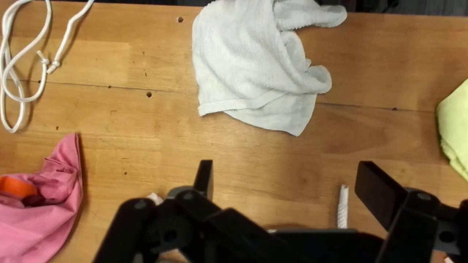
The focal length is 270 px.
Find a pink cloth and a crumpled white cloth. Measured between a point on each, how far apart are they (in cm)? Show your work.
Pink cloth: pixel (47, 219), depth ≈ 38.0 cm
Crumpled white cloth: pixel (248, 58), depth ≈ 39.3 cm
Gap in the image plane ≈ 36.9 cm
Depth gap = 39.3 - 38.0 = 1.3 cm
Straight-line distance = √(gap in the image plane² + depth gap²) = √(36.9² + 1.3²) = 36.9 cm
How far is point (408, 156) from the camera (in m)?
0.40
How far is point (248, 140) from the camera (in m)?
0.42
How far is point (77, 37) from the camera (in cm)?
45.6
